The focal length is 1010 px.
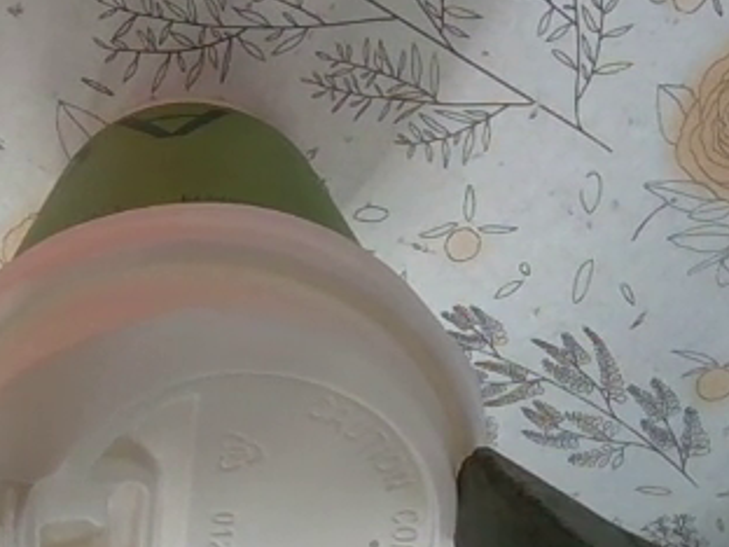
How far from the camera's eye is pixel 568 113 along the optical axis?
0.255m

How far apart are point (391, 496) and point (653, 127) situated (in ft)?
0.500

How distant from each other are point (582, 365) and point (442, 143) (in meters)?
0.079

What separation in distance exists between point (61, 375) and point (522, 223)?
0.543 ft

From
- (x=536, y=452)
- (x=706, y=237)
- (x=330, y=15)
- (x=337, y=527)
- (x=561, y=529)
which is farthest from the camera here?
(x=536, y=452)

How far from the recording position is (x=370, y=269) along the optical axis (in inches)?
5.37

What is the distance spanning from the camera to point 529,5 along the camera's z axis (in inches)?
9.49

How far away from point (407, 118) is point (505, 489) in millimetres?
136

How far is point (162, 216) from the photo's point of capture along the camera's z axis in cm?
13.0

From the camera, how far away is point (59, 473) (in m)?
0.125

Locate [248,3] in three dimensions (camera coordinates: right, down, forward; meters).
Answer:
(-0.027, -0.060, 0.229)

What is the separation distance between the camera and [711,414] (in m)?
0.305

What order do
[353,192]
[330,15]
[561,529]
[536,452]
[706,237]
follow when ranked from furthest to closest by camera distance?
[536,452], [706,237], [353,192], [330,15], [561,529]

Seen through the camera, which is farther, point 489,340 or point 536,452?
point 536,452

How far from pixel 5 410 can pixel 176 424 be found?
2.2 centimetres

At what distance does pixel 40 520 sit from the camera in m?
0.127

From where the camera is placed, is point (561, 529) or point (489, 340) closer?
point (561, 529)

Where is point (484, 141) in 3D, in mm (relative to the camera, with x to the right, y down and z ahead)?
(28, -31, 254)

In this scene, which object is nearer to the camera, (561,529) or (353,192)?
(561,529)

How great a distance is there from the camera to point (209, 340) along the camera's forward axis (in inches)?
4.87

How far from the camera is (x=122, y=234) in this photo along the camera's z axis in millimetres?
128

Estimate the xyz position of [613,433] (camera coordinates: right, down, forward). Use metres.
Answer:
(0.070, 0.047, 0.302)
